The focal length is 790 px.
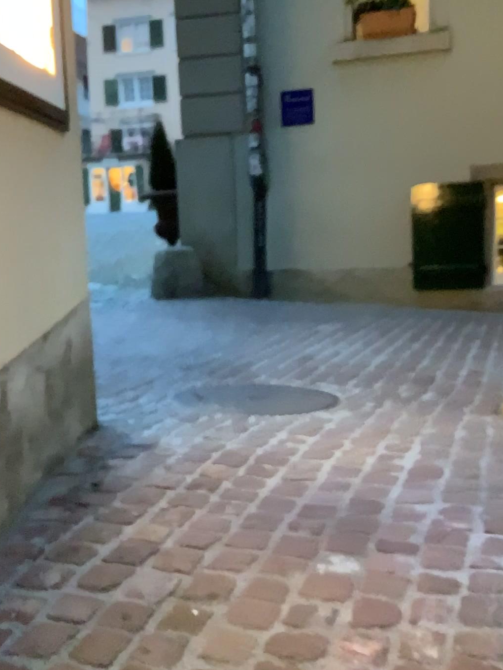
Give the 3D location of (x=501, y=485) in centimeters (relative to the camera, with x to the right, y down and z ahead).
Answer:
(68, 41, 215)

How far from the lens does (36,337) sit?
218cm

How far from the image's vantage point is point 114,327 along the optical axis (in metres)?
4.87

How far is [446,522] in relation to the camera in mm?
1893

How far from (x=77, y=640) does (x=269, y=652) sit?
35cm

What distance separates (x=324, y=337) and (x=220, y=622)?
3449mm

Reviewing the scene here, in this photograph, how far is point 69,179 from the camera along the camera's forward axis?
2.50 meters

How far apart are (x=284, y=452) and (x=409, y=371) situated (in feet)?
5.18

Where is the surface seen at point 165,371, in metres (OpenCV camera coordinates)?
(-0.41, 0.17, 3.78)

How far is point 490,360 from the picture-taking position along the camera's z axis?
4.20m

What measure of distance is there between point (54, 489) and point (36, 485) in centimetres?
5

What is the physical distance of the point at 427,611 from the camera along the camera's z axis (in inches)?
58.2

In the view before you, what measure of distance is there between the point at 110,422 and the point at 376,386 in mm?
1305

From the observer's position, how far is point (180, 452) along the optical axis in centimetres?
249

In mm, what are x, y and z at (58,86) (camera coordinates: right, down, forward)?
(-557, -717, 2296)

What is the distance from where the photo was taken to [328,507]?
2.02 metres

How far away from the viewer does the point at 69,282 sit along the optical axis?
247 cm
